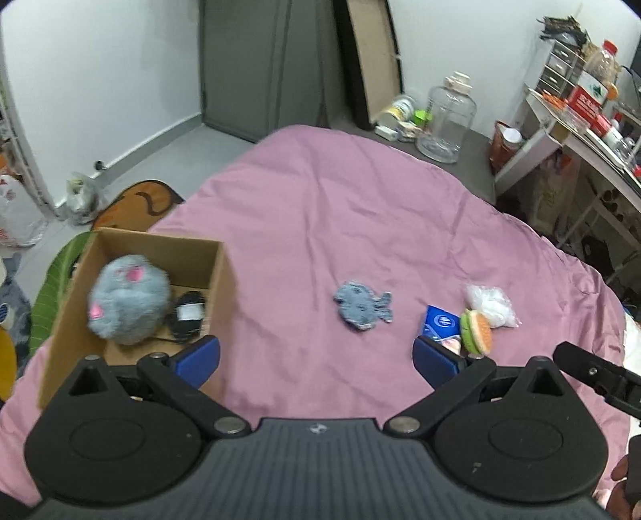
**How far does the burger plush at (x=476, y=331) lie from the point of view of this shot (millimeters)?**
297 mm

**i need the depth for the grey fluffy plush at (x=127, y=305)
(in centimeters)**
23.2 cm

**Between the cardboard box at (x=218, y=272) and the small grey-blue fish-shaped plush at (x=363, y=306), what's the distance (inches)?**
6.5 in

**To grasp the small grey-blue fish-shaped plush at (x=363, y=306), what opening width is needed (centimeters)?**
7.5 cm

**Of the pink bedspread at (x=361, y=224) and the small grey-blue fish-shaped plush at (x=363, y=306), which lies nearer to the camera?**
the small grey-blue fish-shaped plush

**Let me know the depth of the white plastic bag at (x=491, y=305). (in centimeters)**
33.4 cm

